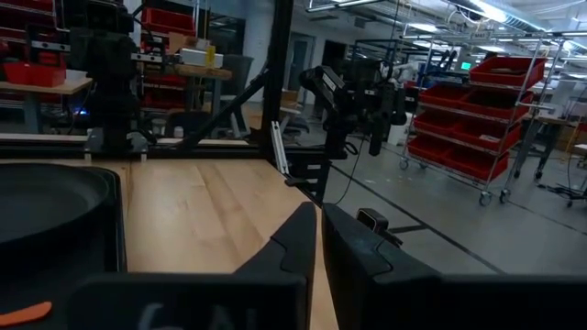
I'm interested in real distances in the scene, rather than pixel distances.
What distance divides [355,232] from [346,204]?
2.673 metres

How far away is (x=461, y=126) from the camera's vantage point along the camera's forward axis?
126.36 inches

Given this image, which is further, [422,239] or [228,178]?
[422,239]

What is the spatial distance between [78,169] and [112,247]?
0.729 feet

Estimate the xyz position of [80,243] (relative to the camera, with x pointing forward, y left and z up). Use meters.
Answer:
(0.365, 0.268, -0.094)

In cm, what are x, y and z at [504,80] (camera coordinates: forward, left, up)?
(285.8, -203.2, 85.0)

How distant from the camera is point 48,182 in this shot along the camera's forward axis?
45.9 cm

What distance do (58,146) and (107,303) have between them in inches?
30.89

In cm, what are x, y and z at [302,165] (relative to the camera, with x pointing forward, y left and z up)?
(88.0, -1.9, 0.6)

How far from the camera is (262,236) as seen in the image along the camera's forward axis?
0.453 m

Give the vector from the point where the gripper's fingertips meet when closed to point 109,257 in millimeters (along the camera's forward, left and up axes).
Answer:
(236, 229, -86)

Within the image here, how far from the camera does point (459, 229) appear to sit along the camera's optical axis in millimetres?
2519

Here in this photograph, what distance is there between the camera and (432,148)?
3456 millimetres

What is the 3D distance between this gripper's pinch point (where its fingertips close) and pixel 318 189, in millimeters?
818

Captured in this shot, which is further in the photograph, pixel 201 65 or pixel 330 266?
pixel 201 65

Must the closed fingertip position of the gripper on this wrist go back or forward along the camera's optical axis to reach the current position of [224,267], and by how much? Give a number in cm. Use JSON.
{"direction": "forward", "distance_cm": 26.5}

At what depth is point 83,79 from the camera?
2079 millimetres

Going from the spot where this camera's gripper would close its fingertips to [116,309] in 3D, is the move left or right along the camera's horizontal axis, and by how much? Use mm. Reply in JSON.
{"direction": "left", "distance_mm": 31}

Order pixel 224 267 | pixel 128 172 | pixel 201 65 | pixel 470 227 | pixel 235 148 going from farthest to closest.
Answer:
pixel 470 227 → pixel 201 65 → pixel 235 148 → pixel 128 172 → pixel 224 267

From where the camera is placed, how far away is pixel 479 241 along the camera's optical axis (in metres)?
2.358

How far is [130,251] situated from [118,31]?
35.9cm

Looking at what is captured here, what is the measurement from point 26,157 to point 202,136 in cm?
34.9

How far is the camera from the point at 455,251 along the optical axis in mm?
2169

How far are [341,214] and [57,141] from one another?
79.7 centimetres

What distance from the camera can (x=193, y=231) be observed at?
43.6 cm

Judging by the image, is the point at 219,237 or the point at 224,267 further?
the point at 219,237

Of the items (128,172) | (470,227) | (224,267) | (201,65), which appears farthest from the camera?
(470,227)
